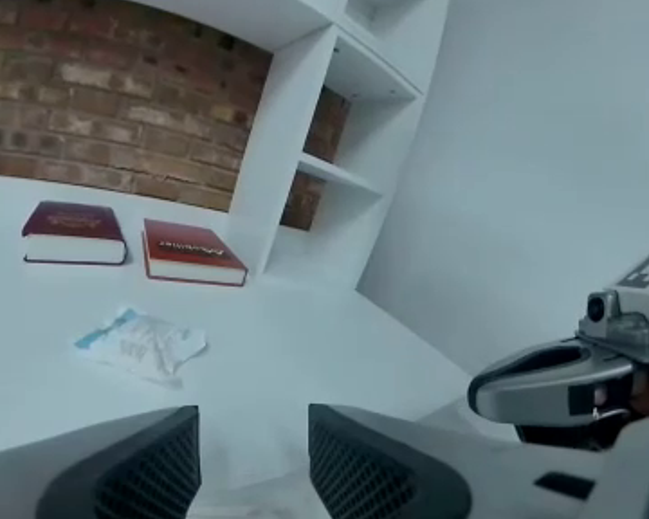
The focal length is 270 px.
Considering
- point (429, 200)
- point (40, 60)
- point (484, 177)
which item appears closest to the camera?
point (40, 60)

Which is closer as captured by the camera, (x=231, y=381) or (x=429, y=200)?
(x=231, y=381)

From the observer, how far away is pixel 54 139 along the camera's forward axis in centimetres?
39.9

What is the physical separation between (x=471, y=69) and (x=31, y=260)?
50.66 inches

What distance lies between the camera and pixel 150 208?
0.544 m

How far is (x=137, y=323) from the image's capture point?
0.213 meters

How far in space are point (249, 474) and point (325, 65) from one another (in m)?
0.583

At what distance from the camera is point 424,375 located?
42.0 centimetres

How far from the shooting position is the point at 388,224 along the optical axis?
105.2 cm

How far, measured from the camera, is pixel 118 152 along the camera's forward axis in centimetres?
50.5

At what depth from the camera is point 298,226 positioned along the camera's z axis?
3.002ft

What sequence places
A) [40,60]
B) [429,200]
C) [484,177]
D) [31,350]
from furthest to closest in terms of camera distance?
[429,200]
[484,177]
[40,60]
[31,350]

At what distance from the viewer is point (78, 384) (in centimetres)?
15.2

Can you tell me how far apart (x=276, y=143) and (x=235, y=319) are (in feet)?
1.178

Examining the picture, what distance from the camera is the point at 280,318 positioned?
1.362ft

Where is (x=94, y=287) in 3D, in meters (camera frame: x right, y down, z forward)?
(-0.300, 0.035, 0.277)

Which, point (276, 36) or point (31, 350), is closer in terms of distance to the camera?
point (31, 350)

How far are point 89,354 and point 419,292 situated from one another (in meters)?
0.927

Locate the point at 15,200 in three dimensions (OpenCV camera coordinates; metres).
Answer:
(-0.630, -0.140, 0.337)

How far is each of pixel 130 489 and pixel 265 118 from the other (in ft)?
2.141

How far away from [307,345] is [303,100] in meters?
0.422

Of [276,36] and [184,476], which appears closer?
[184,476]

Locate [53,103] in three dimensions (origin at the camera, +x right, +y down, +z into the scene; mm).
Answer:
(-569, -369, 369)
